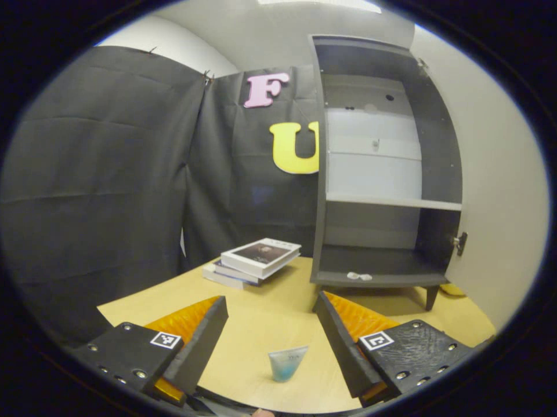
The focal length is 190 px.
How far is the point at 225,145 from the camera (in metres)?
1.086

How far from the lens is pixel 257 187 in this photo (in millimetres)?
1042

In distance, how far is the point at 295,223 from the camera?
990 mm

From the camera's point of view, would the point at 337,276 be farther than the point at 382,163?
No

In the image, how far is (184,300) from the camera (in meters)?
0.465

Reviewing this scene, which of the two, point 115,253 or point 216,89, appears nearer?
point 115,253

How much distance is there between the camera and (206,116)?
1083 mm

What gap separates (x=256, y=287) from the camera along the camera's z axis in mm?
598

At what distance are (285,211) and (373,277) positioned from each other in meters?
0.667

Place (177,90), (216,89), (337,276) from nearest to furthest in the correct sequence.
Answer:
1. (337,276)
2. (177,90)
3. (216,89)

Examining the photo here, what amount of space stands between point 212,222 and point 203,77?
4.445ft

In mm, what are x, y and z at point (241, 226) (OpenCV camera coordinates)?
(-223, 120, 1084)

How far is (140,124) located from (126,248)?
0.782m

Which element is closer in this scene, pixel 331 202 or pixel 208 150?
pixel 331 202

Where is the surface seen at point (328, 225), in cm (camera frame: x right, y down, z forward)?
(19.0, 7.4, 68.7)

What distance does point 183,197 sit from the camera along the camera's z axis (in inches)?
43.32

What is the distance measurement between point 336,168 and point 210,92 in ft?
3.804

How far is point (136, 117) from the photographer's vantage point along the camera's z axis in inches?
26.70

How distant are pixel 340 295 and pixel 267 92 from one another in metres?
1.352

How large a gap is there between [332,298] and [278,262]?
1.699ft

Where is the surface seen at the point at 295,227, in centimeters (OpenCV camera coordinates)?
(9.0, 11.5, 99.1)

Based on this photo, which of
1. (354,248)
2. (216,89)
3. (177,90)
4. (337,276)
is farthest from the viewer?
(216,89)

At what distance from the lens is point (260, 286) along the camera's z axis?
0.607 meters
